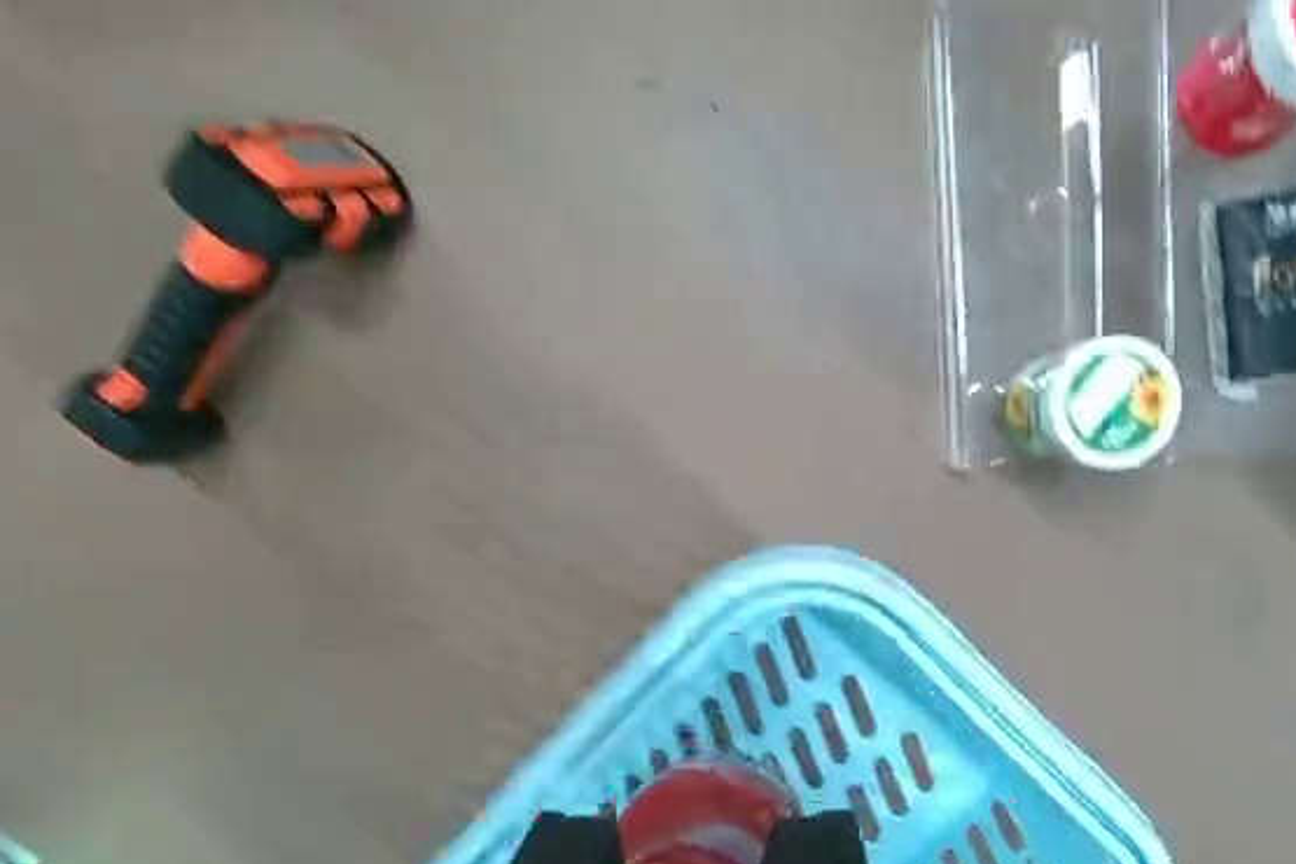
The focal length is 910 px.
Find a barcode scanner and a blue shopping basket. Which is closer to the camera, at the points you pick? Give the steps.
Barcode scanner: pixel (225, 281), depth: about 42.8 cm
Blue shopping basket: pixel (935, 757), depth: about 51.7 cm
Depths: 42.8 < 51.7
Closer to the camera: barcode scanner
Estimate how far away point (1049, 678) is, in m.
0.509
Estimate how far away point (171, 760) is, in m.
0.543
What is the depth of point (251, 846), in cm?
54.9
